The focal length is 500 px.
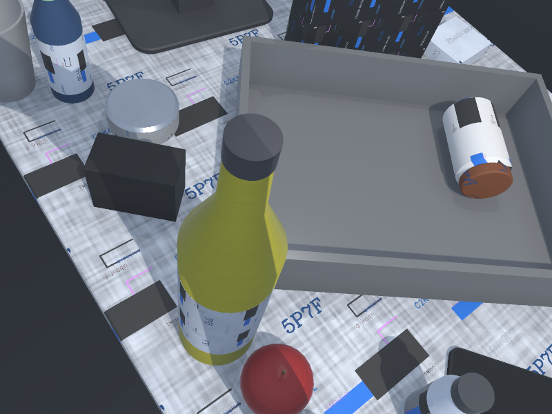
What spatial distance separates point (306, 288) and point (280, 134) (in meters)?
0.305

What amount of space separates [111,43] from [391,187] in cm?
42.0

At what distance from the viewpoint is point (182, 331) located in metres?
0.451

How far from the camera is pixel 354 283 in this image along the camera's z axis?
0.520m

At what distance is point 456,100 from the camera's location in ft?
2.302

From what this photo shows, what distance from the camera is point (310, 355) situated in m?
0.502

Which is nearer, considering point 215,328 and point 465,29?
point 215,328

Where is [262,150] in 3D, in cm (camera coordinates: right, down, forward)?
(-0.7, -2.7, 24.5)

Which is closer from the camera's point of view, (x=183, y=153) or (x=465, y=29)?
(x=183, y=153)

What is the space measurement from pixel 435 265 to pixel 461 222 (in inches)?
5.77

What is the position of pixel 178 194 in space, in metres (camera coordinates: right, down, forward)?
(-0.103, -0.013, 0.530)

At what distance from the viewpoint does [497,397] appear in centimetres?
50.2

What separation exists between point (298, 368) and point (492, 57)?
0.612 m

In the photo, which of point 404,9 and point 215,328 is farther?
point 404,9

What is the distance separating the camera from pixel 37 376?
1110 mm

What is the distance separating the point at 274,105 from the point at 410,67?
0.183 m

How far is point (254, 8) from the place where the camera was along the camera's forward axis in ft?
2.456

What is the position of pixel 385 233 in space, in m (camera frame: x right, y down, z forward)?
(0.128, 0.031, 0.588)

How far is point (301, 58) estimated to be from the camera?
2.093ft

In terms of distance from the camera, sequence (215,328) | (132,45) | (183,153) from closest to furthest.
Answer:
(215,328) → (183,153) → (132,45)

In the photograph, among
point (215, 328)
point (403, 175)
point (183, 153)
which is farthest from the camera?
point (403, 175)

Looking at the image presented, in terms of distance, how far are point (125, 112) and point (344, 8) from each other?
0.291 m

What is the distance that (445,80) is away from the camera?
0.669 meters
